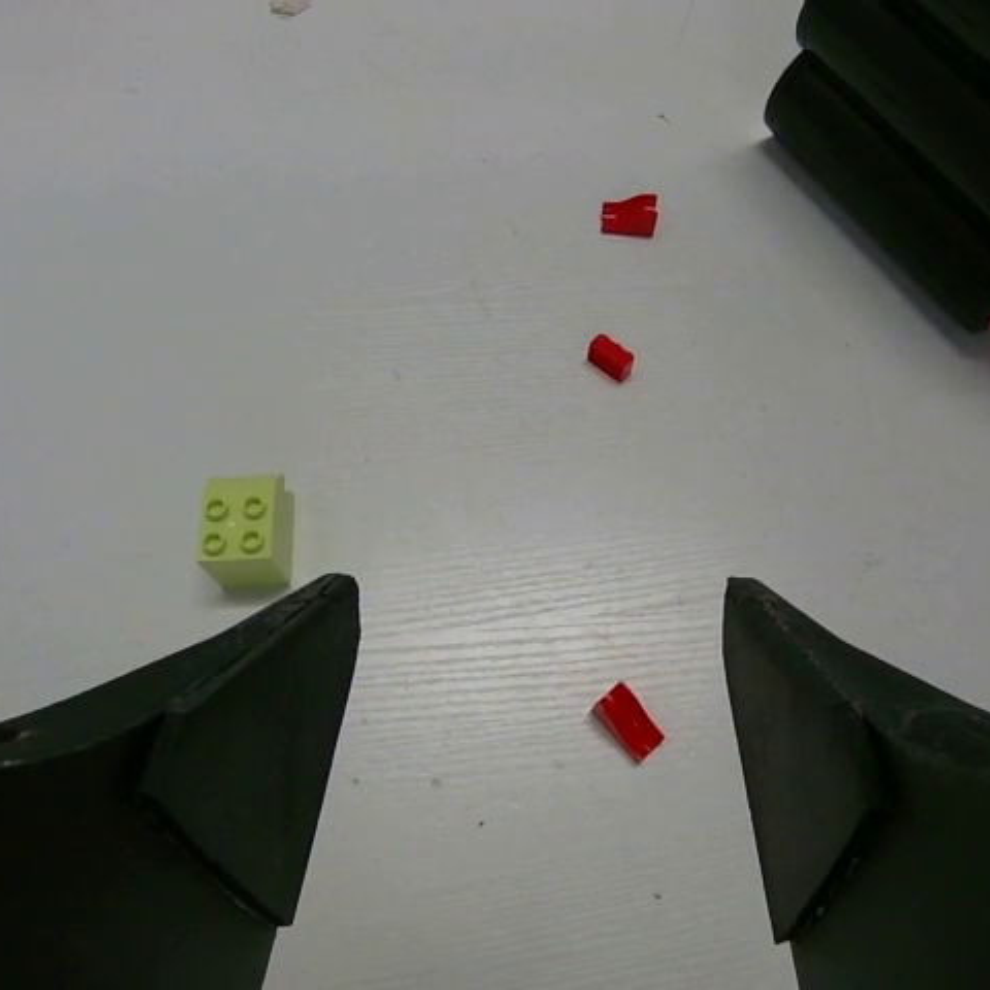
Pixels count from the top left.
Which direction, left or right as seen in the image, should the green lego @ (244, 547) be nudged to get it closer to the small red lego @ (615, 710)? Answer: right
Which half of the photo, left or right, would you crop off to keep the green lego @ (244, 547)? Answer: right
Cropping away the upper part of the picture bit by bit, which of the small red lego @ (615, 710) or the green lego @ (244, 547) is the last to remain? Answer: the small red lego
